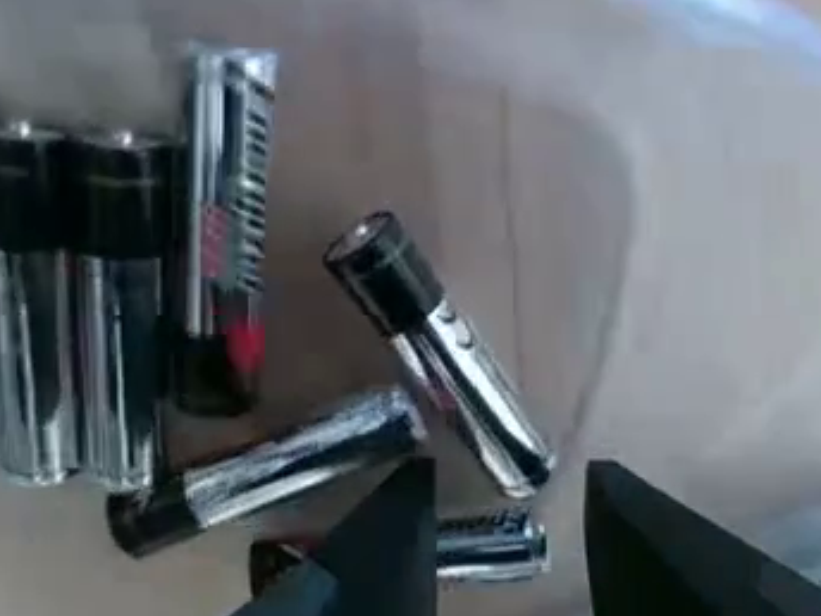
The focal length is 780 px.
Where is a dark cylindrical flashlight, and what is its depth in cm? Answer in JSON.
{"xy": [373, 259], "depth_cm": 9.2}
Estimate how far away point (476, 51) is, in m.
0.088
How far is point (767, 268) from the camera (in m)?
0.108
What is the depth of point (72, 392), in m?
0.097
